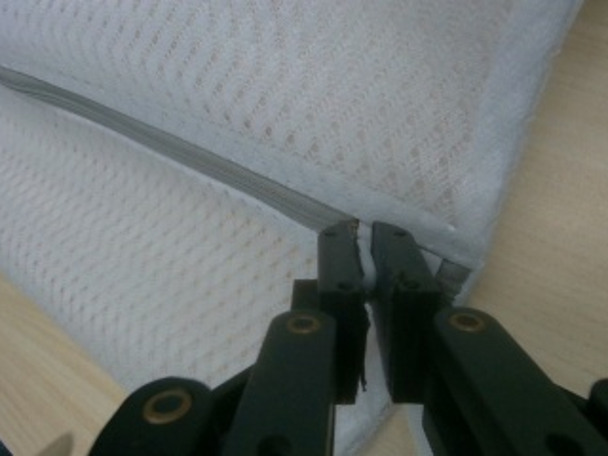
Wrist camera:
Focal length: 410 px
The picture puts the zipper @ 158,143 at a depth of 17 centimeters.
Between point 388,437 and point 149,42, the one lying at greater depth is point 149,42.
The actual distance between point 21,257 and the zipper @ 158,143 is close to 9 centimeters.
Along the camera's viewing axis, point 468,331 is 6 centimeters out.
